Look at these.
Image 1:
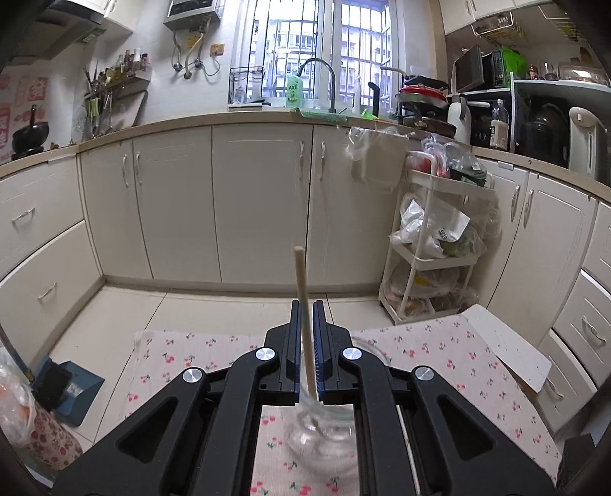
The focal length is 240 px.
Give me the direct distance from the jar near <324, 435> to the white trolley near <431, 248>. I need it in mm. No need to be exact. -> 698 millimeters
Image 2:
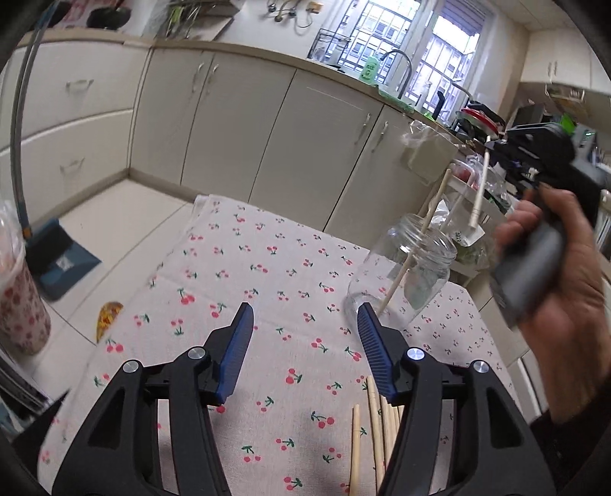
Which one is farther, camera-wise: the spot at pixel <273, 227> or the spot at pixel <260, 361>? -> The spot at pixel <273, 227>
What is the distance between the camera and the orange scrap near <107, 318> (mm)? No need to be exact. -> 398 millimeters
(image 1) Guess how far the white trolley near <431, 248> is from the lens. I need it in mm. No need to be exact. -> 711 millimeters
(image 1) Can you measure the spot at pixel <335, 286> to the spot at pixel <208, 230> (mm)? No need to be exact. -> 610 millimeters
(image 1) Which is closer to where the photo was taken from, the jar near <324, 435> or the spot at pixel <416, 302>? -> The jar near <324, 435>
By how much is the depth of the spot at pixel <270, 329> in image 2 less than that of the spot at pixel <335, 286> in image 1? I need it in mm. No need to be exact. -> 870 millimeters
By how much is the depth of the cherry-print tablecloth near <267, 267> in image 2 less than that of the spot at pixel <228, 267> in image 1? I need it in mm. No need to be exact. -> 732 millimeters
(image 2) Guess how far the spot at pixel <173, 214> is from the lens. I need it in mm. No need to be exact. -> 945 millimeters
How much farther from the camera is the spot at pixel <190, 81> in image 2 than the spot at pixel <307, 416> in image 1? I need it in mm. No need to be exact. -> 549 millimeters
